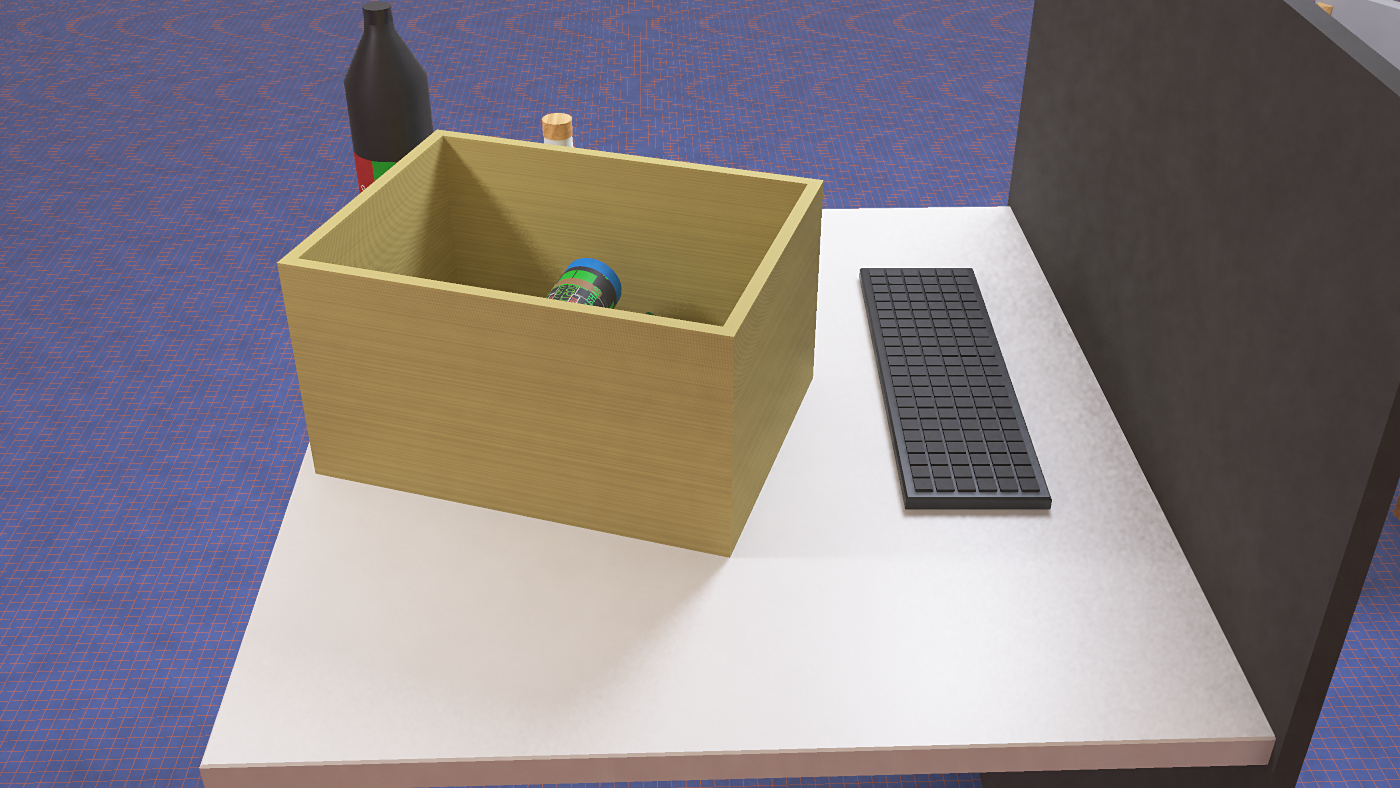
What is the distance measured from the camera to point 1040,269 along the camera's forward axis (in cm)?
164.9

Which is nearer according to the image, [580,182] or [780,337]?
[780,337]

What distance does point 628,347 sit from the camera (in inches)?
44.39

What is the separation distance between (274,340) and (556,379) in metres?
2.014

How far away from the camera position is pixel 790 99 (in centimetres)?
417.1

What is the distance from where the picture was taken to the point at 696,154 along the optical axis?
3.837 metres

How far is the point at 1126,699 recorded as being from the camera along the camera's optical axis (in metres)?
1.074

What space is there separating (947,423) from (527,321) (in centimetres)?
43.8

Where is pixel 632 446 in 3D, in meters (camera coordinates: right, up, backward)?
(-0.056, -0.044, -1.180)

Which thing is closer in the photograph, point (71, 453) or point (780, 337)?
point (780, 337)

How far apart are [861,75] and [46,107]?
7.880ft

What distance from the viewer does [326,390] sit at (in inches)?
49.31

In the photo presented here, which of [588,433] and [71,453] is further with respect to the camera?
[71,453]

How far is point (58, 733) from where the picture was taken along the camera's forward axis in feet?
6.833

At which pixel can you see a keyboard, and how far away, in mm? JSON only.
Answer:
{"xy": [949, 394], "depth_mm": 1395}

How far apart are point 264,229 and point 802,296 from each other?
2.443 meters

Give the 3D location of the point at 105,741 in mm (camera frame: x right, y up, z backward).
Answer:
(-868, -507, -2070)

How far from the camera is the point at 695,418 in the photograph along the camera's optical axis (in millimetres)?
1145
